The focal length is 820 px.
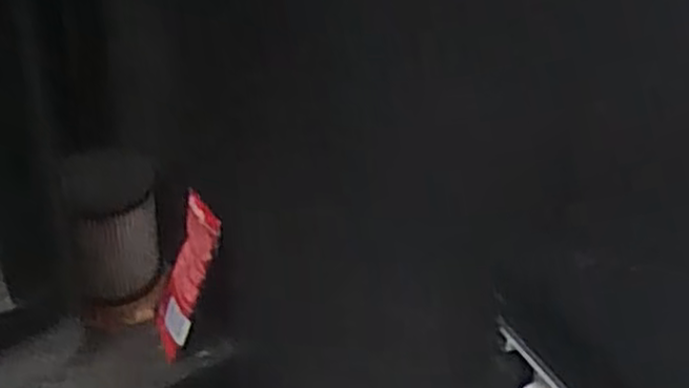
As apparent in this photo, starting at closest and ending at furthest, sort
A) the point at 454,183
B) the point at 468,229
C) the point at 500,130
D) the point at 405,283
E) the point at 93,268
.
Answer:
the point at 500,130 < the point at 454,183 < the point at 468,229 < the point at 405,283 < the point at 93,268

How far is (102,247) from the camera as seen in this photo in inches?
31.38

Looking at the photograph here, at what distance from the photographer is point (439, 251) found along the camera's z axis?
661mm

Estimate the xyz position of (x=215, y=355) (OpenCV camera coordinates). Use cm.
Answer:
(-12.6, 15.7, 79.5)

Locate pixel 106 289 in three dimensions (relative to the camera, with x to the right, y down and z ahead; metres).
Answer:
(-0.240, 0.097, 0.828)

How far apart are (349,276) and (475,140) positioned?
11.21 inches

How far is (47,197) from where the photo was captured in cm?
72.1

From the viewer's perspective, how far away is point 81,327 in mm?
804

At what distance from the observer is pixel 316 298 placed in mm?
774

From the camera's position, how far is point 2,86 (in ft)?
2.053

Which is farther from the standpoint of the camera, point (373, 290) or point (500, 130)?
point (373, 290)

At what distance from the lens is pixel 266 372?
32.91 inches

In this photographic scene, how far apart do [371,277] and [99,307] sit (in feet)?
0.957

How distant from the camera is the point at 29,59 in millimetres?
610

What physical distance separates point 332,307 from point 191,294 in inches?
5.20

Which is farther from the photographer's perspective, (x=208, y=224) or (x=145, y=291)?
(x=145, y=291)

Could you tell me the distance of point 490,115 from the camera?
43.6 centimetres

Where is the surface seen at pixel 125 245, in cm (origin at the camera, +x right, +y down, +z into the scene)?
(-21.9, 5.2, 81.9)

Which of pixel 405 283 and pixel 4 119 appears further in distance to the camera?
pixel 405 283

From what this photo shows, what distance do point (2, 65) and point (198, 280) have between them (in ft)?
0.828

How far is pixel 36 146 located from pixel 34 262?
5.54 inches

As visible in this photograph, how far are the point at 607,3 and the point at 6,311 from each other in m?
0.690

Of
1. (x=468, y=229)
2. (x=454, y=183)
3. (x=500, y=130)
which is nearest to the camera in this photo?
(x=500, y=130)
